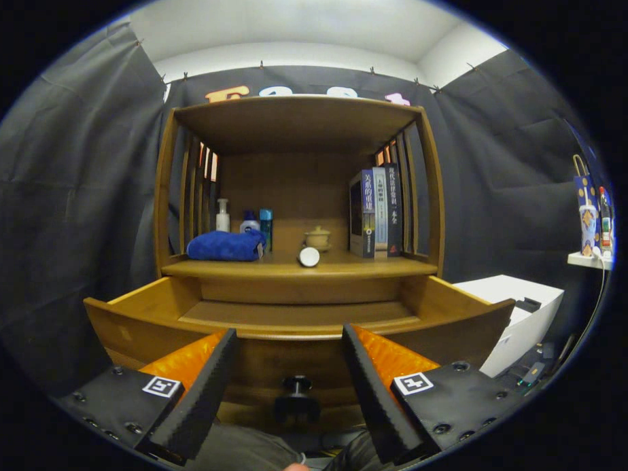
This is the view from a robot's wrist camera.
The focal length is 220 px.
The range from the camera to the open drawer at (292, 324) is forty-two centimetres.
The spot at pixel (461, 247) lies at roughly one hundred twenty-four centimetres from the camera.
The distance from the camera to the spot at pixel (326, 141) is sixty-three centimetres.
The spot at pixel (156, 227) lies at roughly thirty-three centimetres from the camera.
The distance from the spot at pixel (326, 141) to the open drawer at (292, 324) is fifty-eight centimetres.
